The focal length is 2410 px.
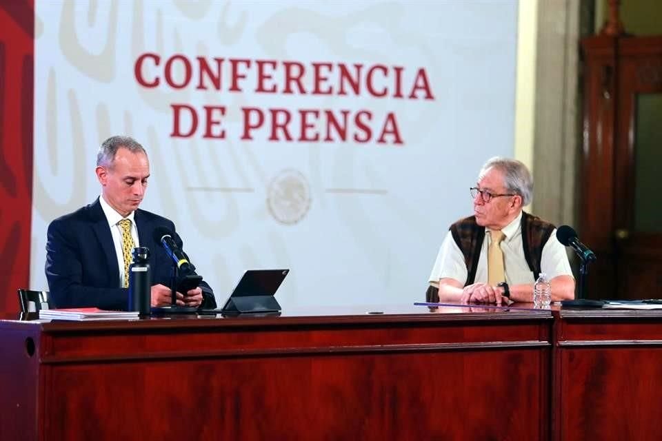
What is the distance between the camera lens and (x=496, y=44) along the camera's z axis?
498 inches

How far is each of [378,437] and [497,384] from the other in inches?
24.2

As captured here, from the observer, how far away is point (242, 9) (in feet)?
38.3

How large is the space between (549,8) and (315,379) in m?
7.11

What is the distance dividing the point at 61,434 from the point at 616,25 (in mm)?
8279

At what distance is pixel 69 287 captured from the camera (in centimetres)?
839

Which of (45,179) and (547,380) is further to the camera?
(45,179)

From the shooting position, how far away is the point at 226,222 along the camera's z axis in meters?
11.7

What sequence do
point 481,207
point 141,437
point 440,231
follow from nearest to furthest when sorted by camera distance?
point 141,437
point 481,207
point 440,231

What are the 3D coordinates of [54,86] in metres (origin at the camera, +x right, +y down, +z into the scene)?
(-1.26, -0.61, 10.95)

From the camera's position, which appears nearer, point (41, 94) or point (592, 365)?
point (592, 365)

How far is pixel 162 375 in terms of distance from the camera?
6750 mm

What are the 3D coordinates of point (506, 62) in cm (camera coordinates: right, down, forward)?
(93, -84, 1272)

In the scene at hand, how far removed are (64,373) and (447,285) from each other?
3.30m

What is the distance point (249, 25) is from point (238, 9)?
0.11 metres

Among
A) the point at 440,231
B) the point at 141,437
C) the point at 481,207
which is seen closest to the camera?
the point at 141,437

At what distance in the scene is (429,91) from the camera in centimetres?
1238

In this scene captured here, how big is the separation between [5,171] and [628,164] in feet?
15.6

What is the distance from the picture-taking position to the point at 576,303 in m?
8.71

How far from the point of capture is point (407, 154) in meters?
12.3

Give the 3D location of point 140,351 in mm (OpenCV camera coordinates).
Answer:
(-531, 364, 6707)

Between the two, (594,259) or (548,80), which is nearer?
(594,259)

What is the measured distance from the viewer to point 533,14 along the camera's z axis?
13.7 metres
